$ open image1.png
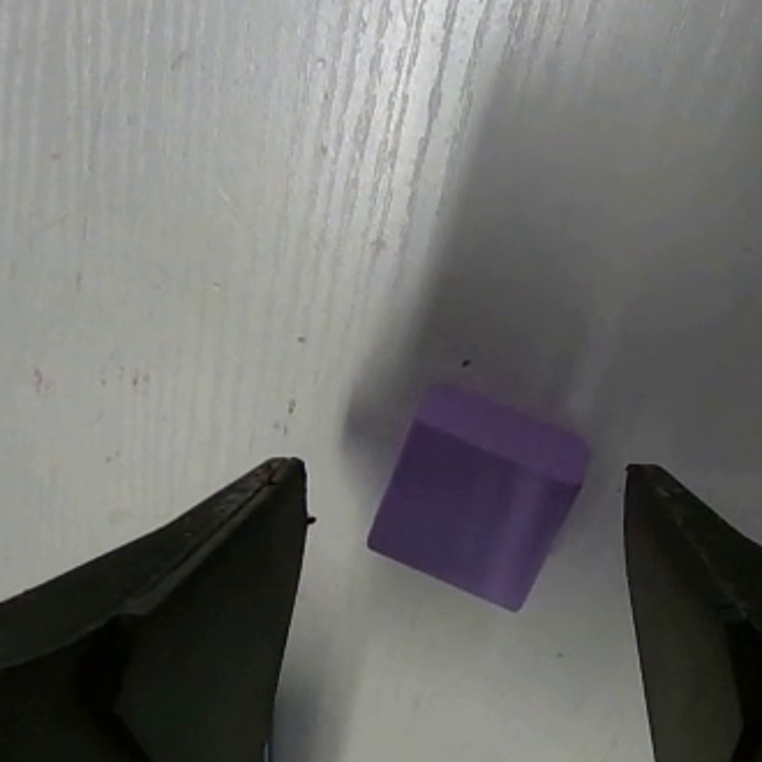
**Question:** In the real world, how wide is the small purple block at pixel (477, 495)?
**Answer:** 1.1 inches.

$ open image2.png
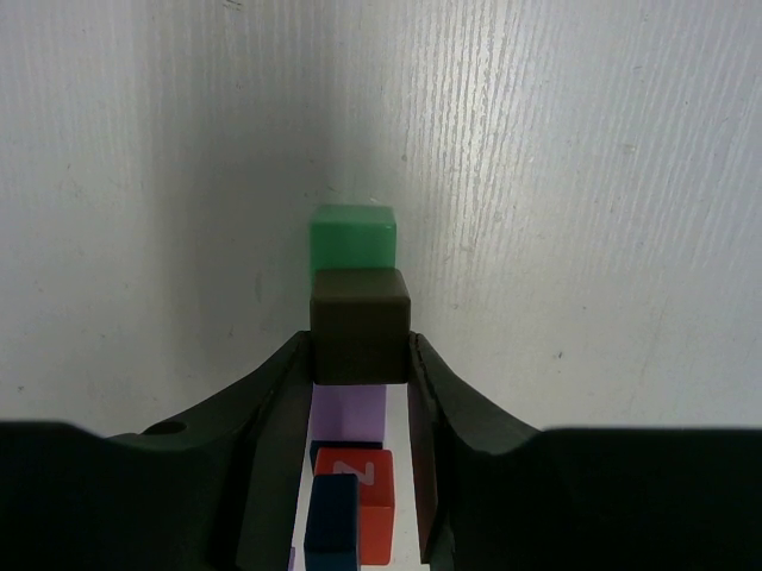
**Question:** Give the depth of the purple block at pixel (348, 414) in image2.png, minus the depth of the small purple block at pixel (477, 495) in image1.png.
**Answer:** 1.3 inches.

